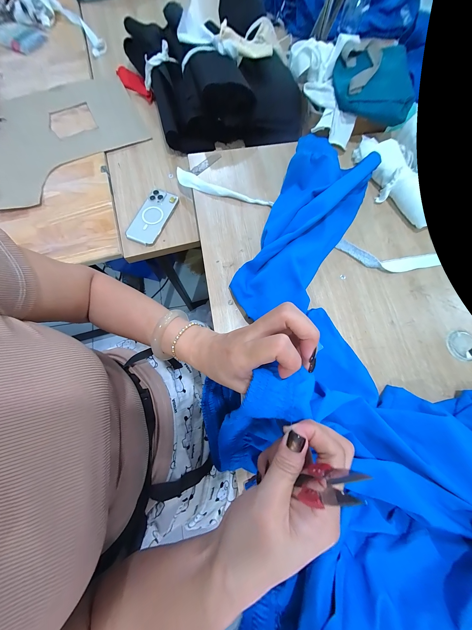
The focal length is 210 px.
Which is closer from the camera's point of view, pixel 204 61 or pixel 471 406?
pixel 471 406

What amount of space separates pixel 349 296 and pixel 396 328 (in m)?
0.114

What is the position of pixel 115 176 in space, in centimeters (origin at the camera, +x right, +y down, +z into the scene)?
(-33.7, -38.5, 57.9)

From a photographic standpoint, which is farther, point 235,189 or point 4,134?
point 4,134

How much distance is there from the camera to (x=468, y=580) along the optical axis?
24.0 cm

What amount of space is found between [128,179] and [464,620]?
0.961 meters

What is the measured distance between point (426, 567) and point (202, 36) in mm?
1061

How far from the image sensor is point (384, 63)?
1.578ft

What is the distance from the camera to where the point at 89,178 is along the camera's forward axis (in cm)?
56.0

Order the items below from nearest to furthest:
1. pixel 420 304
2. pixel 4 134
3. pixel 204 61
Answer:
1. pixel 420 304
2. pixel 204 61
3. pixel 4 134

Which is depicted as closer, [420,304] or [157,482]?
[157,482]

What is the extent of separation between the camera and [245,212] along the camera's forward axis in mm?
504

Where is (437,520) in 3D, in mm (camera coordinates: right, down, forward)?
(262, 267, 271)

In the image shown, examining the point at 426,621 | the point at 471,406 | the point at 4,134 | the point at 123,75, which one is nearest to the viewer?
the point at 426,621

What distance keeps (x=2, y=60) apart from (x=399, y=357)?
4.634 feet

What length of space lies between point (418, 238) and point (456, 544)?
21.55 inches

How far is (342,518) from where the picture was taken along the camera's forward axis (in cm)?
26.8

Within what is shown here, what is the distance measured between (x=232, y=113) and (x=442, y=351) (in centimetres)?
72.9

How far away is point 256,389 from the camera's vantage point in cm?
17.9

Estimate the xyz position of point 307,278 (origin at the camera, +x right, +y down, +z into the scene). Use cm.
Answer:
(14.2, -7.2, 41.4)

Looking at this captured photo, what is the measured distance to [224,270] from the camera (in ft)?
1.535

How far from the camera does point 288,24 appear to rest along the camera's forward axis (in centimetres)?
76.8

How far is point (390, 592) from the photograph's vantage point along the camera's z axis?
0.756 ft
